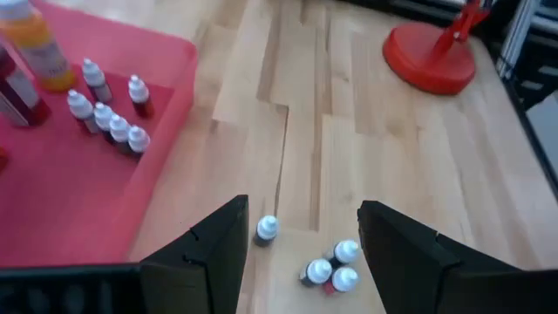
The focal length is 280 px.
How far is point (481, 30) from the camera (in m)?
0.54
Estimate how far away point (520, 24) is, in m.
0.48
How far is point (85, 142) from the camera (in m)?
0.28
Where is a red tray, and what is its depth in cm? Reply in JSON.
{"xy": [76, 187], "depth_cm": 25.5}
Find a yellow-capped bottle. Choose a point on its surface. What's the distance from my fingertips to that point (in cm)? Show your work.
Where the fingertips would meet: pixel (307, 209), depth ~ 11.0 cm
Yellow-capped bottle: pixel (23, 27), depth ~ 24.0 cm
Ahead = object depth - fingertip depth = 24.0 - 11.0 = 13.0 cm
Right of the fingertips ~ -23.1 cm
Down from the fingertips ~ -13.2 cm
Straight-line distance = sqrt(ahead**2 + right**2 + down**2) = sqrt(13.0**2 + (-23.1)**2 + (-13.2)**2) = 29.6 cm
